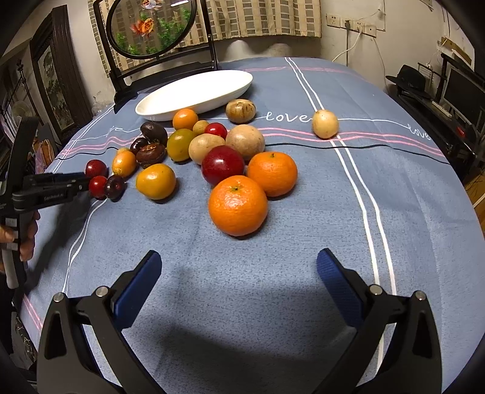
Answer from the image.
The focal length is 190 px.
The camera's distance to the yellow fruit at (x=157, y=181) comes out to 0.166 metres.
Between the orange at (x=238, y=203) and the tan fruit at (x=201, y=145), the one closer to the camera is the orange.
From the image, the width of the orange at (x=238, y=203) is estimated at 0.043 metres.
